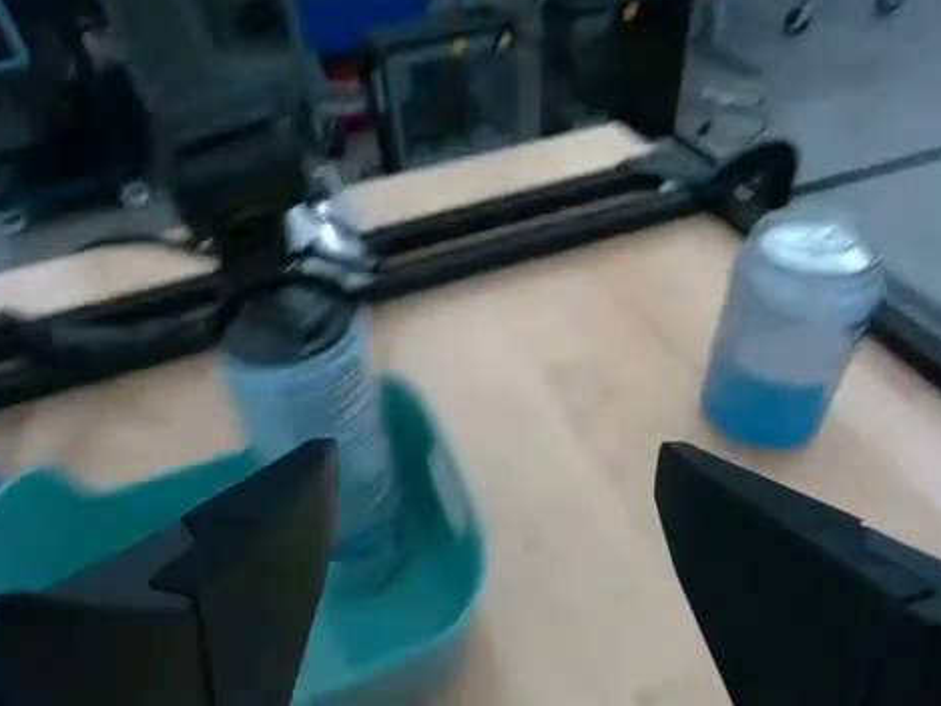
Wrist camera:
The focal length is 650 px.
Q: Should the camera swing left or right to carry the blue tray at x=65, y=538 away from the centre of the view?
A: right
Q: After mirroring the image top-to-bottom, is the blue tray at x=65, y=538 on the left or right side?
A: left
